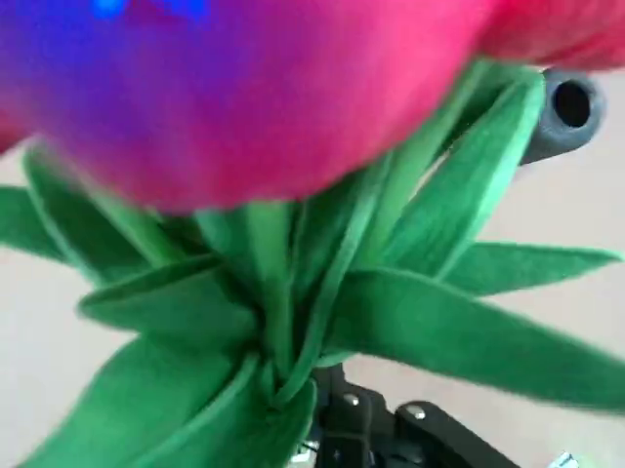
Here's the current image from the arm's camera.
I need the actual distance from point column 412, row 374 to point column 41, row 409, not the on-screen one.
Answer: 525 mm
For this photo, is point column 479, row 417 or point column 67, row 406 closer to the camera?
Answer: point column 67, row 406
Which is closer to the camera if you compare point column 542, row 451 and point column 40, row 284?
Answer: point column 40, row 284
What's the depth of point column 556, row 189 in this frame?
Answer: 612 mm
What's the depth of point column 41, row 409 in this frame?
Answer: 506 mm
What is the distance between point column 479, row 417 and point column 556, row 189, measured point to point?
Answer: 389 mm
